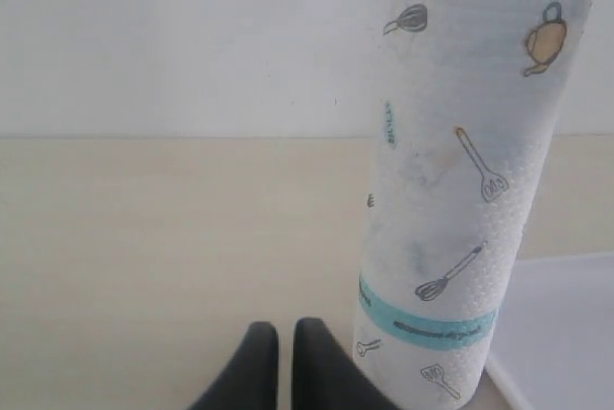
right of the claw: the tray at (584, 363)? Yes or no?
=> yes
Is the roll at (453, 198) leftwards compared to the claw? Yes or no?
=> no
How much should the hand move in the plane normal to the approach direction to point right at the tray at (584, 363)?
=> The gripper should go 0.20 m to the right and 0.13 m down.
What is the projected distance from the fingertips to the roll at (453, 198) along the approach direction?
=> 0.14 m along the approach axis.
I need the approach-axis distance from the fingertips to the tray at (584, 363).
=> The tray at (584, 363): 0.21 m.
